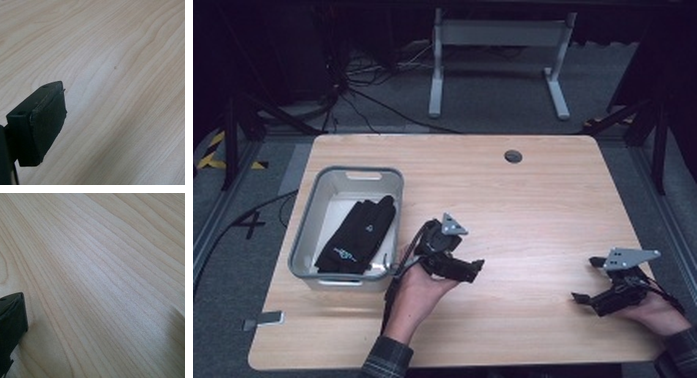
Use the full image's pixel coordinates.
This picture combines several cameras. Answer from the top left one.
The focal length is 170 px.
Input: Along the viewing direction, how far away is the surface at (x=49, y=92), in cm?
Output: The depth is 9.1 cm.
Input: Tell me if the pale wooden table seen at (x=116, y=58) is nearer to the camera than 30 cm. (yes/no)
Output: yes
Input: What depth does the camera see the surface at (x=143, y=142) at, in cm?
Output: Around 16.0 cm.
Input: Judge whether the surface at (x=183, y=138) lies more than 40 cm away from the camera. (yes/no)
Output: no
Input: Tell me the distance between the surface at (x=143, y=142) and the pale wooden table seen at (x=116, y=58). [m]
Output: Close to 0.104 m.
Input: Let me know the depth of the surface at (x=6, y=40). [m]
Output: The depth is 0.220 m.
